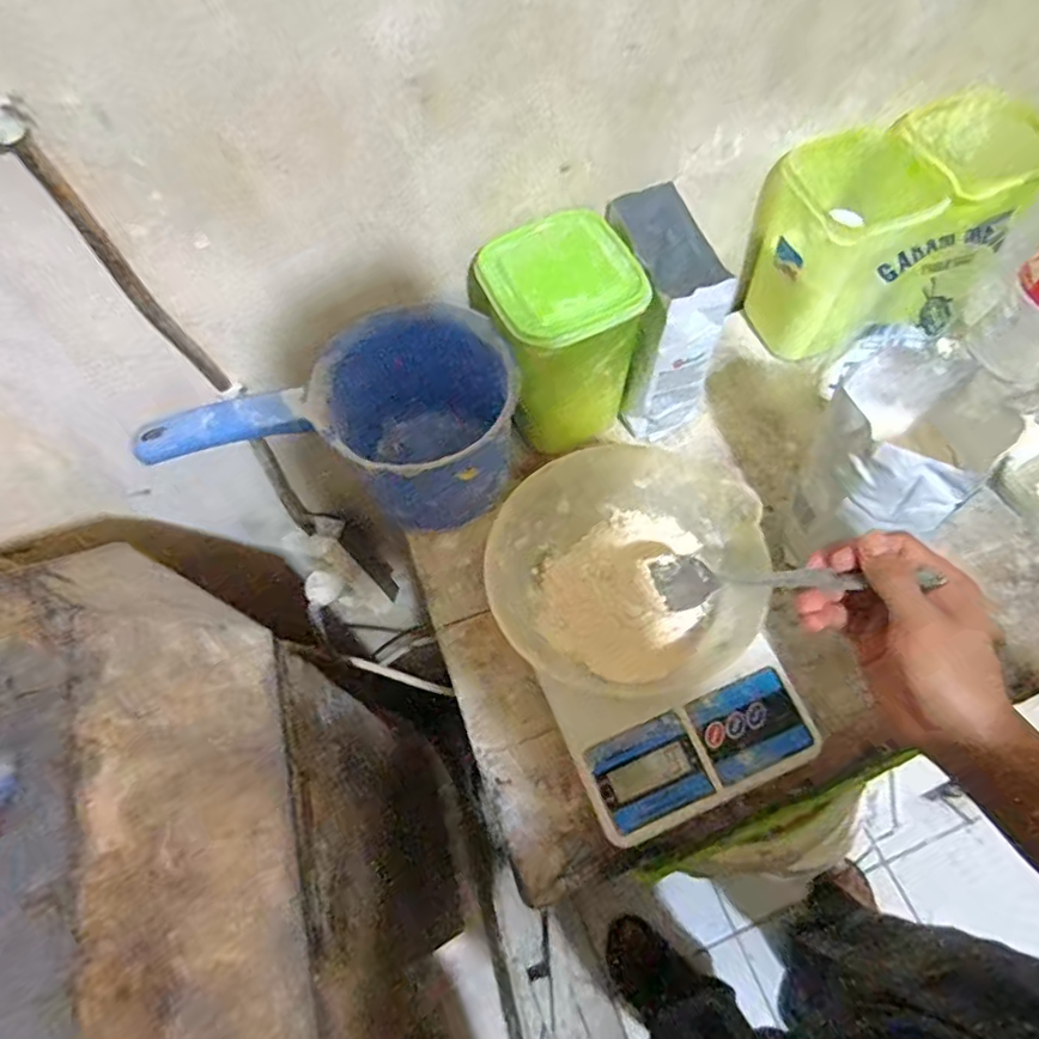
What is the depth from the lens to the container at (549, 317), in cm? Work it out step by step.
Opposite edges: (529, 222), (609, 429)
Real size parallel to the image plane ~ 16.7 cm
Size in the image = sqrt((609 - 529)**2 + (429 - 222)**2) = 222 px
Focal length ~ 670 px
Distance = focal length * real size / size in the image = 670 * 16.7 / 222 = 50.4 cm
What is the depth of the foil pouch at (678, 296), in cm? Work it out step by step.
Opposite edges: (663, 182), (682, 428)
Real size parallel to the image plane ~ 19.4 cm
Size in the image = sqrt((682 - 663)**2 + (428 - 182)**2) = 247 px
Distance = focal length * real size / size in the image = 670 * 19.4 / 247 = 52.6 cm
